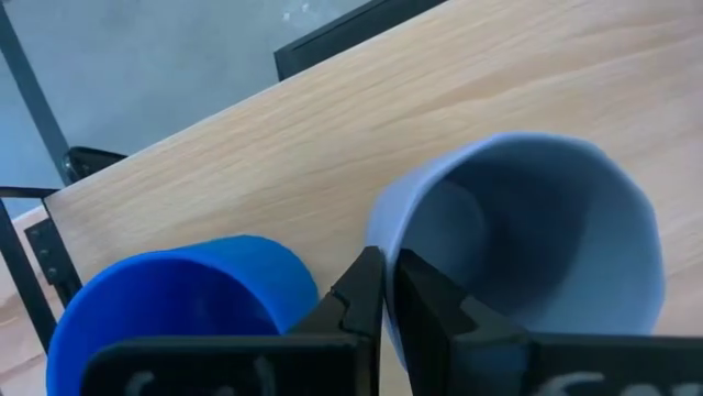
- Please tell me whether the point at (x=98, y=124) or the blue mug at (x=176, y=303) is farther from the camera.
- The point at (x=98, y=124), I'd say.
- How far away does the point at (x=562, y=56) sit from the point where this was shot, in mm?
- Approximately 206mm.
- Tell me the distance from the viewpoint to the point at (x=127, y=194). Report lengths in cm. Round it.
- Roughly 21cm.
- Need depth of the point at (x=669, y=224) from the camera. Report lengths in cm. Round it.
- I'd say 20cm.
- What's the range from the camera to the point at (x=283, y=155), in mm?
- It's roughly 211mm from the lens.
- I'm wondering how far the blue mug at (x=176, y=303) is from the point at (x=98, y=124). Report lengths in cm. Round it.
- Best guess: 141cm.
